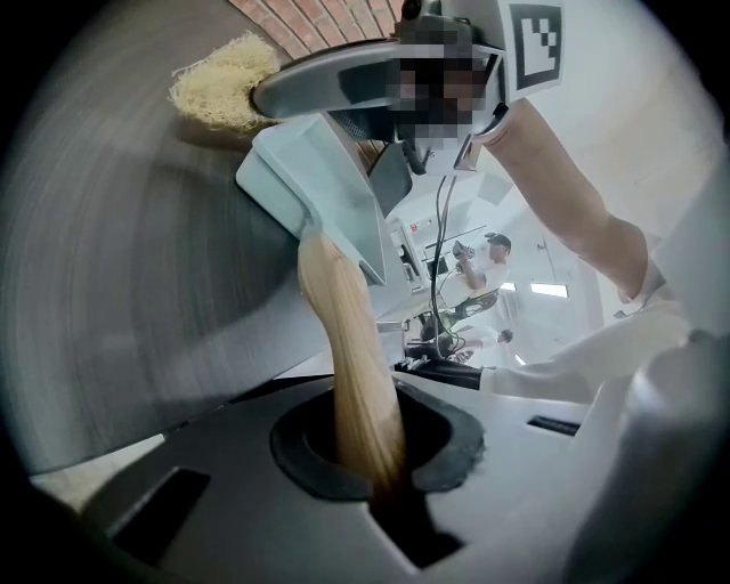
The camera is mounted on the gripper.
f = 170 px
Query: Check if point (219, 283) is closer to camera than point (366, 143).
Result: Yes
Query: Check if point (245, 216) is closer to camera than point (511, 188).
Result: Yes
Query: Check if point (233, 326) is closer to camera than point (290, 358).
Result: Yes
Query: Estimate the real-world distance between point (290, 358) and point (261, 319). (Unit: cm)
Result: Approx. 2.8 centimetres
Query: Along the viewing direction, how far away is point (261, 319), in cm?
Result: Approx. 8.0 centimetres
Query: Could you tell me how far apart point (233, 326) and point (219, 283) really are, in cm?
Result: Approx. 2.0 centimetres
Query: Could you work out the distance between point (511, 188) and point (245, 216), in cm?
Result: Approx. 155.5 centimetres
